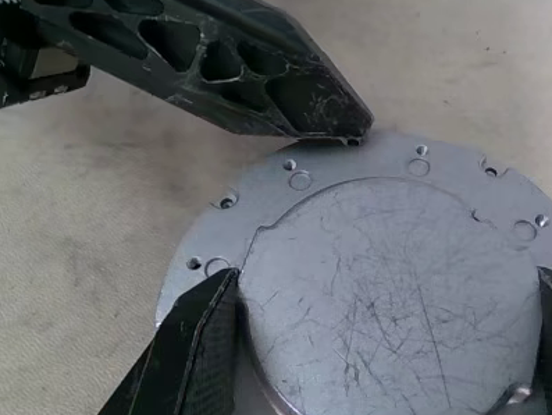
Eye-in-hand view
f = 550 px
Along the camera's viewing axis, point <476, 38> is 19 centimeters out.
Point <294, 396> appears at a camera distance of 9 centimeters.
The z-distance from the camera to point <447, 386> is 9 centimeters.
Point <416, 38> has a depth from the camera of 19 centimeters.
